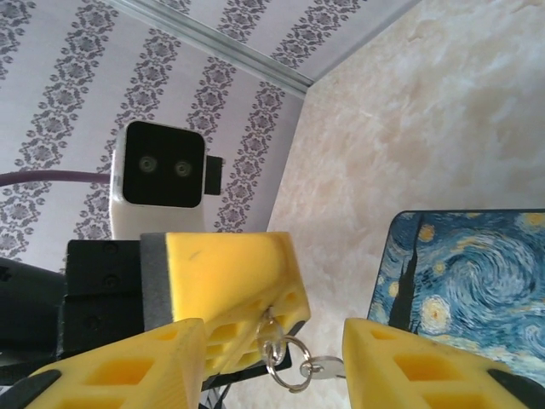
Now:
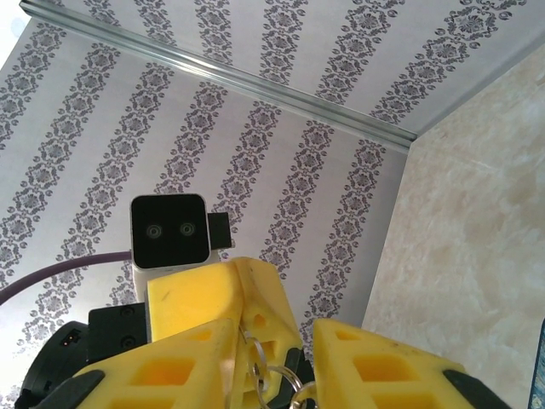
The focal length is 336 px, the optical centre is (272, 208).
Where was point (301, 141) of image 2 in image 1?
[202, 78]
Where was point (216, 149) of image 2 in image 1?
[108, 79]
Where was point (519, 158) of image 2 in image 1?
[391, 104]
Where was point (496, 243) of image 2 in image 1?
[369, 175]
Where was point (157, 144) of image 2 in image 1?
[31, 66]
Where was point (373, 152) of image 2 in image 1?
[273, 95]
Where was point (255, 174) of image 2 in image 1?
[154, 110]
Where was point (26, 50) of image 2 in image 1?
out of view
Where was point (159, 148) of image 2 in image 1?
[35, 72]
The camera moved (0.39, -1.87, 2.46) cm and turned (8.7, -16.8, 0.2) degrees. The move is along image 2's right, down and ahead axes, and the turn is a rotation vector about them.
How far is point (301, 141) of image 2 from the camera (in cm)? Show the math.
Same point in image 1: (202, 78)
Lens distortion: small
Corrected for the turn = (202, 78) rotated by (-8.7, 16.8, -0.2) degrees = (302, 136)
Parallax in y = 136 − 141 = -5 px, too small to triangulate
Estimated depth ≈ 79.0 cm
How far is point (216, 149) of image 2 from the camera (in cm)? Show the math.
Same point in image 1: (108, 79)
Lens distortion: small
Corrected for the turn = (108, 79) rotated by (-8.7, 16.8, -0.2) degrees = (221, 144)
Parallax in x = 221 − 216 = 5 px, too small to triangulate
Estimated depth ≈ 76.9 cm
